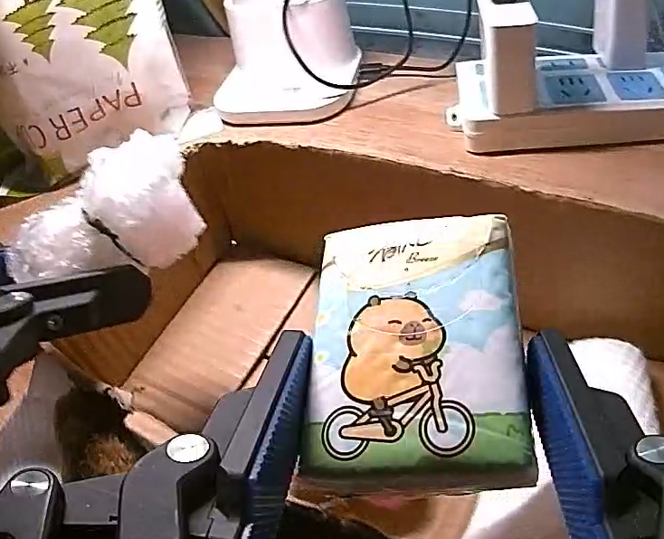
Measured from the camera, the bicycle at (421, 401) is 104 mm away.
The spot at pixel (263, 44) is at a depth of 376 mm.
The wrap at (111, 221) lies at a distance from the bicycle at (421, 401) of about 118 mm.
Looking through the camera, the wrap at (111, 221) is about 172 mm away.
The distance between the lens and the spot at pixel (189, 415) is 231 mm.
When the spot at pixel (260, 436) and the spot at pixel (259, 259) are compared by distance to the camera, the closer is the spot at pixel (260, 436).
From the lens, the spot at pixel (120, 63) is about 330 mm away.
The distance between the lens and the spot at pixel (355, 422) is 106 mm.
